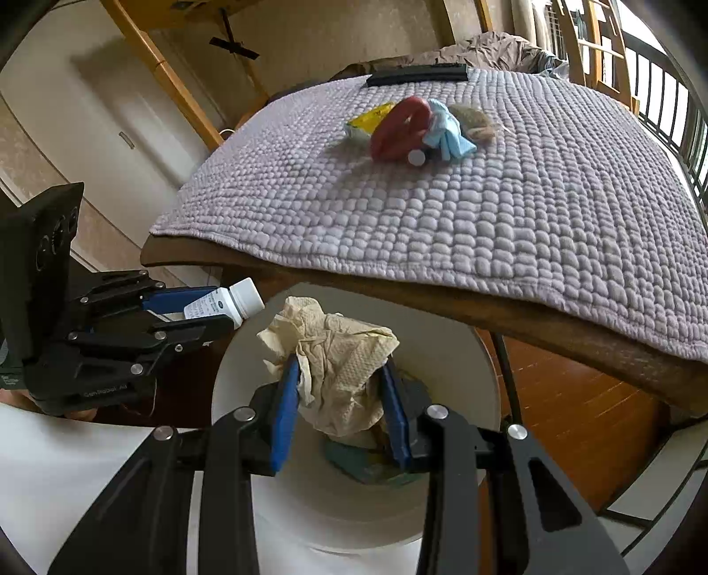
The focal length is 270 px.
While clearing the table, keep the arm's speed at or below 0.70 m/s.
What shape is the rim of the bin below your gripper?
Round
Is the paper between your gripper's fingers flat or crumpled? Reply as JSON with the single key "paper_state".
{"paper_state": "crumpled"}
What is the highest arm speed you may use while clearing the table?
The highest arm speed I may use is 0.70 m/s.
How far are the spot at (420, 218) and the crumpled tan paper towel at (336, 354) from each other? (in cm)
approx 10.4 centimeters
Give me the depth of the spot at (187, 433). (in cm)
Approximately 6.8 centimeters.
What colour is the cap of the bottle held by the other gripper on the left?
The bottle's cap is white.
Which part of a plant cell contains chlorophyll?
Chlorophyll is found in the chloroplasts of a plant cell.
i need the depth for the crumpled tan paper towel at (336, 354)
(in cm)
11.0 centimeters.
